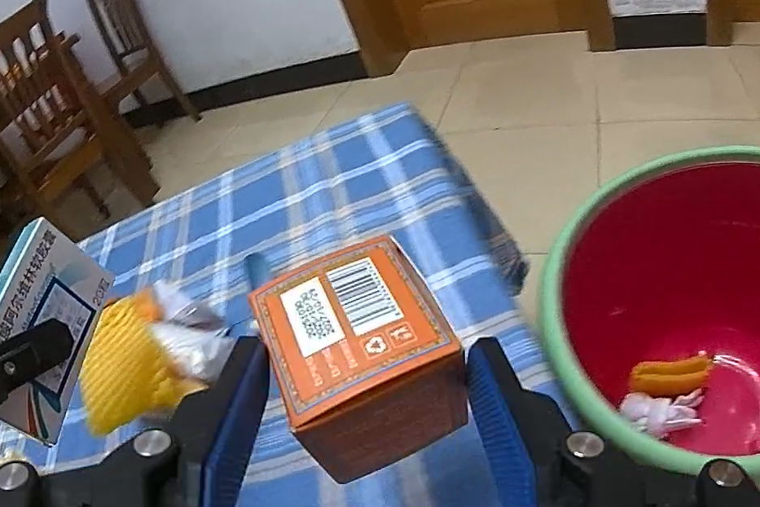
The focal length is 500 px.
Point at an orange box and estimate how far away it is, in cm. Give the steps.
Position in the image: (366, 356)
Edge pixels: (282, 397), (443, 316)
Size in pixels = sqrt((443 - 282)**2 + (397 - 316)**2) = 180 px
True size ~ 4.2 cm
Depth = focal length * true size / size in pixels = 500 * 4.2 / 180 = 11.7 cm
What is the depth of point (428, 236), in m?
0.32
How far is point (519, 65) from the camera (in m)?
1.65
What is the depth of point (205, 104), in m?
2.41
